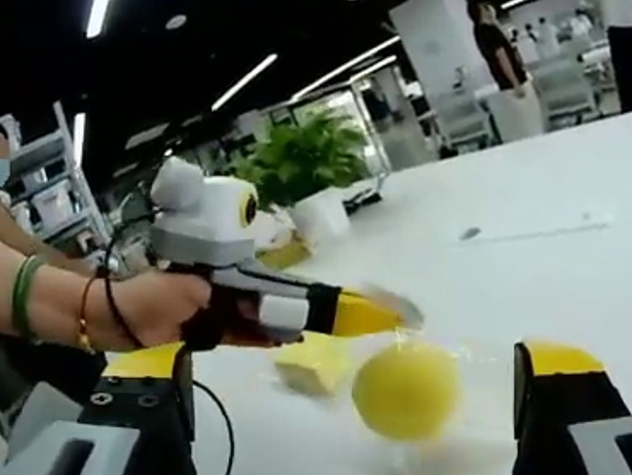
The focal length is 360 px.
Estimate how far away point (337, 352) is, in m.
0.385
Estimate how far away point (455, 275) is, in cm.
50.2
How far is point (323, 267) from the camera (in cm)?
77.3
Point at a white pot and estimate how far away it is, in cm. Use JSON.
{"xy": [321, 221], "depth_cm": 91.7}
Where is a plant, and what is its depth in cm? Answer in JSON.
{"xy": [306, 158], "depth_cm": 88.5}
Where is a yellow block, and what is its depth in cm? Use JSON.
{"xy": [313, 366], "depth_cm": 36.6}
